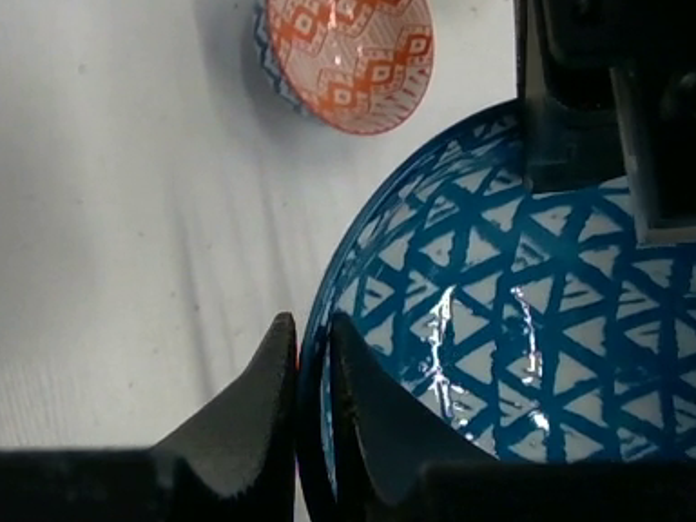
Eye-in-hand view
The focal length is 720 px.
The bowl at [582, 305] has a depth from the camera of 18.5 centimeters.
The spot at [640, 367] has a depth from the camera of 18.2 centimeters.
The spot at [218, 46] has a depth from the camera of 38.9 centimeters.
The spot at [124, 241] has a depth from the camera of 35.5 centimeters.
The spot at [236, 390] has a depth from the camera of 10.2 centimeters.
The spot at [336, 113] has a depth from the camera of 41.5 centimeters.
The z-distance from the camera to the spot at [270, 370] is 10.9 centimeters.
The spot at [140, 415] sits 36.1 centimeters from the camera.
